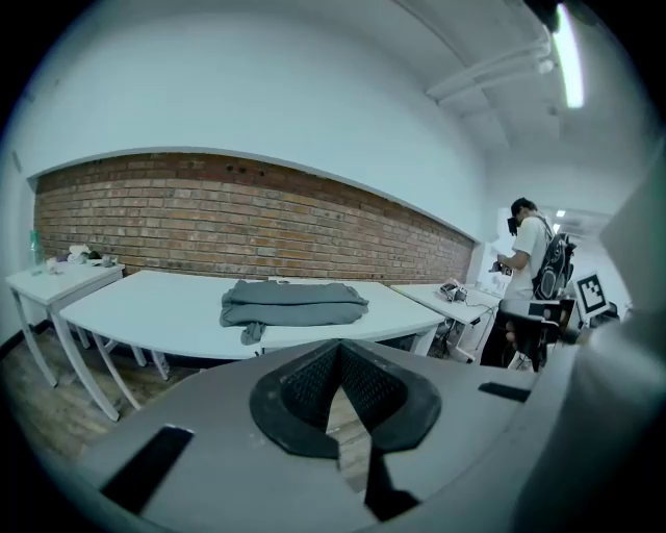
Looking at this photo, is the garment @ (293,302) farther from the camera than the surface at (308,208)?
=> No.
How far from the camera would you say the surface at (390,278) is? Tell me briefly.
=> Close to 139.5 cm.
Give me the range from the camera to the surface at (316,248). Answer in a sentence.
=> The camera is 104.6 cm from the surface at (316,248).
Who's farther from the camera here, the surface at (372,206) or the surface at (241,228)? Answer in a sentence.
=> The surface at (372,206) is deeper.
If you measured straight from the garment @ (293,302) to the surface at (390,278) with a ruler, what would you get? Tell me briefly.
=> 105.3 cm
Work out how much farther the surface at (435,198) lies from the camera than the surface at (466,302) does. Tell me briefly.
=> Roughly 36.9 cm.
